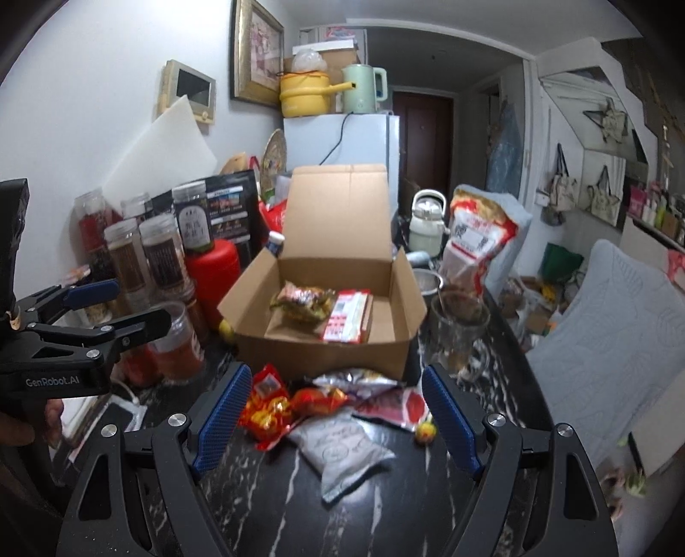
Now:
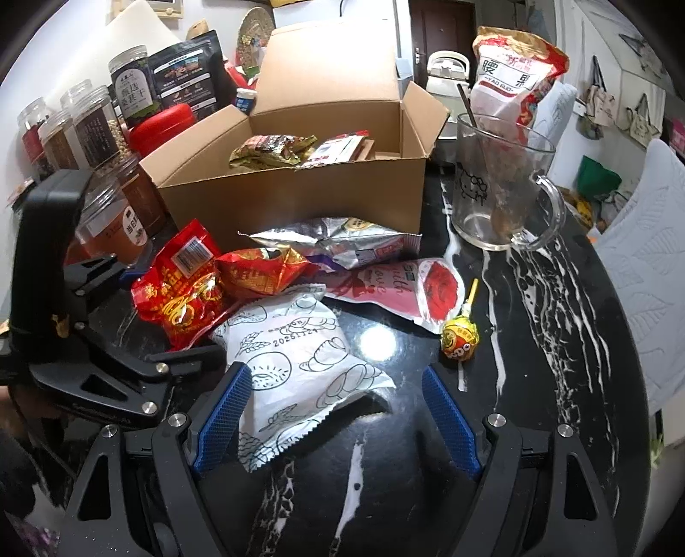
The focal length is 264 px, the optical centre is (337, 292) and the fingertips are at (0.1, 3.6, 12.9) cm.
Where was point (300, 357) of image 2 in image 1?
[352, 446]
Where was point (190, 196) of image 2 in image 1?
[262, 345]
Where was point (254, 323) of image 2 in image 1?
[321, 429]
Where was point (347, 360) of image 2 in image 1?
[373, 446]
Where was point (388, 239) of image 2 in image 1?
[388, 385]
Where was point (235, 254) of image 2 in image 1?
[306, 392]
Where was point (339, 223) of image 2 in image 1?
[359, 373]
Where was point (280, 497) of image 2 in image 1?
[339, 516]
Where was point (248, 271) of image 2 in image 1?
[315, 403]
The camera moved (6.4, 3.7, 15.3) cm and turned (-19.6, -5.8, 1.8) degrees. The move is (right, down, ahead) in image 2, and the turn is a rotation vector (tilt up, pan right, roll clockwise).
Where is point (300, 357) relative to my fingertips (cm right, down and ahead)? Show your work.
In image 1: (352, 446)
Lens distortion: large, but it mostly cancels out here
Corrected for the turn = (352, 446) rotated by (19.6, 5.8, -1.8) degrees = (379, 342)
Parallax in x = 379 - 300 = 79 px
Pixels from centre = 379 - 337 = 42 px
Depth = (focal length * move right - pixels from centre * move ahead) / parallax = (264 * 6.4 - 42 * 15.3) / 79 = (1689.6 - 642.6) / 79 = 1047 / 79 = 13.3 cm
Right of the camera = (x - centre x) * depth / focal length = (300 - 337) * 13.3 / 264 = -1.9 cm
Down from the camera = (y - centre y) * depth / focal length = (357 - 292) * 13.3 / 264 = 3.3 cm
Offset = (right, down, depth) - fingertips = (-1.9, 3.3, 13.3) - (0.1, 3.6, 12.9) = (-2.0, -0.3, 0.4) cm
Is that point where the fingertips would close? yes
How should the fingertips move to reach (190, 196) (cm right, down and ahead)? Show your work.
In image 1: (262, 345)
Lens distortion: too large to triangulate
Depth by eye ~ 19.3 cm
Right of the camera ~ -12.8 cm
Down from the camera ~ -8.3 cm
Offset = (right, down, depth) - fingertips = (-12.8, -8.3, 19.3) - (0.1, 3.6, 12.9) = (-12.9, -11.9, 6.4) cm
Is that point where the fingertips would close? no
